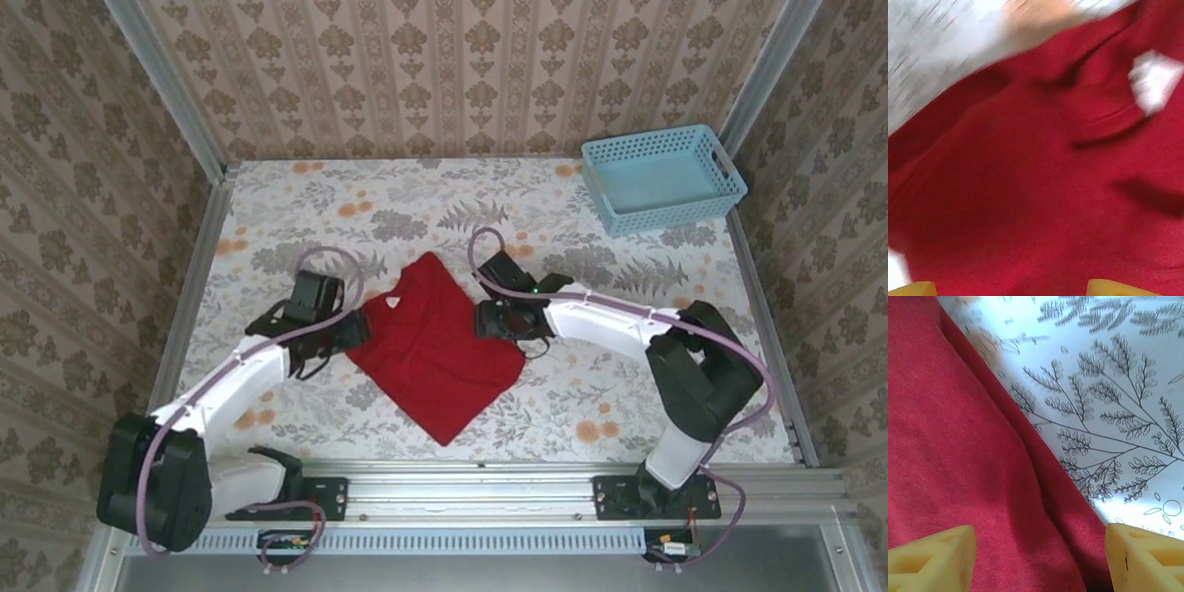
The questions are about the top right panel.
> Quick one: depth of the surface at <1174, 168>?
Close to 17.0 centimeters.
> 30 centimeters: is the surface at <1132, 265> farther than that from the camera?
No
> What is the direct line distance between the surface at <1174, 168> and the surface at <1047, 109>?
About 7.1 centimeters apart.
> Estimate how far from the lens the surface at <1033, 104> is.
Around 14.2 centimeters.
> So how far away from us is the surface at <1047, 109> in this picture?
Close to 14.4 centimeters.
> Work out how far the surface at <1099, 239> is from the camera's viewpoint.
Its depth is about 13.9 centimeters.
